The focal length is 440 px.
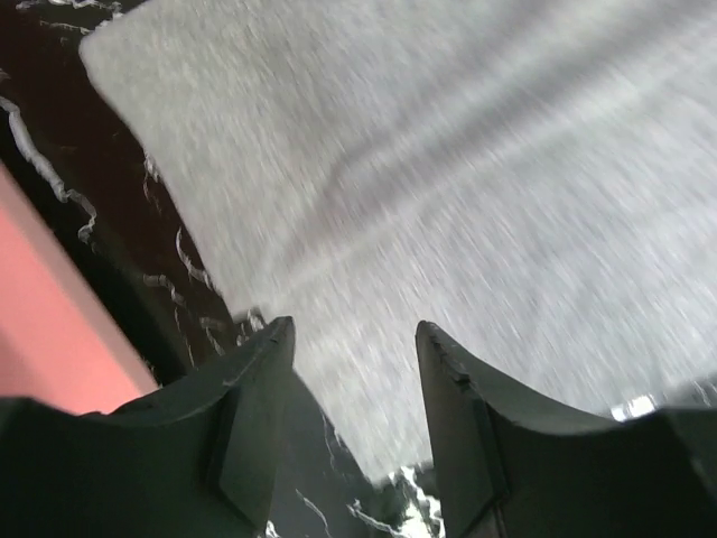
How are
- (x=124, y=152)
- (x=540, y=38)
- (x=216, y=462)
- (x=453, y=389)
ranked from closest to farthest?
(x=216, y=462), (x=453, y=389), (x=540, y=38), (x=124, y=152)

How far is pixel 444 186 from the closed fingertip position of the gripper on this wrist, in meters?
0.103

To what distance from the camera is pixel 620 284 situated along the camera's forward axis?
0.736 ft

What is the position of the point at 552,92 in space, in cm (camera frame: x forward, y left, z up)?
(19.6, -8.7, 8.2)

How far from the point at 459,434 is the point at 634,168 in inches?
7.06

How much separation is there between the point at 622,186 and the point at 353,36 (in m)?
0.145

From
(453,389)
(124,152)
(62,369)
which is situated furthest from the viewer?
(62,369)

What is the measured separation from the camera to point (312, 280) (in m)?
0.245

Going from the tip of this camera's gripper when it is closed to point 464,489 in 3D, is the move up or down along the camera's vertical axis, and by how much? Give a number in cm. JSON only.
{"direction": "down", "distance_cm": 2.2}

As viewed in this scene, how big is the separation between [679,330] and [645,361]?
24 millimetres

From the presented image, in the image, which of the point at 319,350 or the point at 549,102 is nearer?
the point at 549,102

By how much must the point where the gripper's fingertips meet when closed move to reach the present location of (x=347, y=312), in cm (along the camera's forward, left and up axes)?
(10.1, 0.5, -0.3)

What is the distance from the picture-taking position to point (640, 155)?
201 millimetres

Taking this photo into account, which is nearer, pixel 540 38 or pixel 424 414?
pixel 540 38

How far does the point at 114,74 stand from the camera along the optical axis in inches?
8.49

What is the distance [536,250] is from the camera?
0.733 ft

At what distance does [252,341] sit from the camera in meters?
0.117

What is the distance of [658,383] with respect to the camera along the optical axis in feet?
0.799

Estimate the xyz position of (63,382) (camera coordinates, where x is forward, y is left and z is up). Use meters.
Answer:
(0.255, 0.175, -0.065)

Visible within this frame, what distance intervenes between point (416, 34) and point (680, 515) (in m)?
0.204

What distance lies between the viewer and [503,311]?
0.781 ft

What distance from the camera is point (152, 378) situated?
0.266 meters

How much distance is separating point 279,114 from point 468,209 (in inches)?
4.14

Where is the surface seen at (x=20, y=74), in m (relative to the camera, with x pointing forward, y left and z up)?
(0.220, 0.173, 0.101)

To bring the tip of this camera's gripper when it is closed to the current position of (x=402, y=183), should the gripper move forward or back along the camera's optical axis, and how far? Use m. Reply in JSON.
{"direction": "forward", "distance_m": 0.070}

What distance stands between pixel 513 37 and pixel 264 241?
15.6cm

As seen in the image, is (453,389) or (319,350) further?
(319,350)
